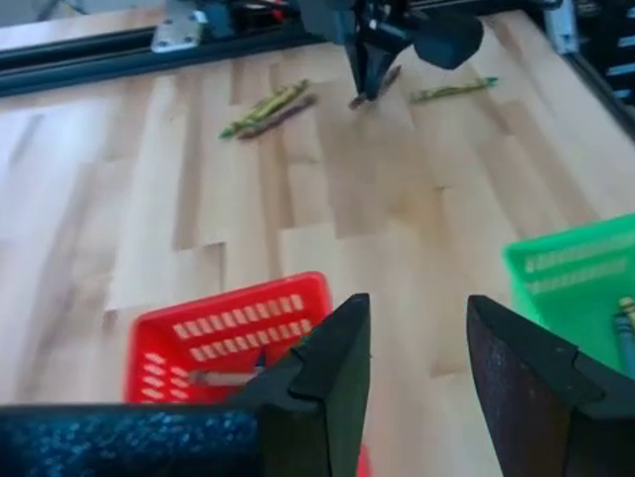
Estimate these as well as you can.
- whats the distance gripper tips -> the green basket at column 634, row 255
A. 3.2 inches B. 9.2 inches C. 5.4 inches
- B
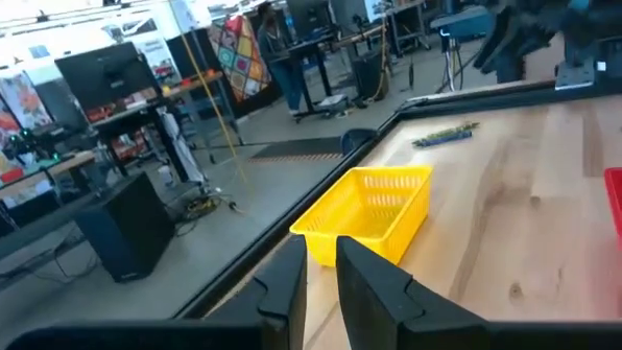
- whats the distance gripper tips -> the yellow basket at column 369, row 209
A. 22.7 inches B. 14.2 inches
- B
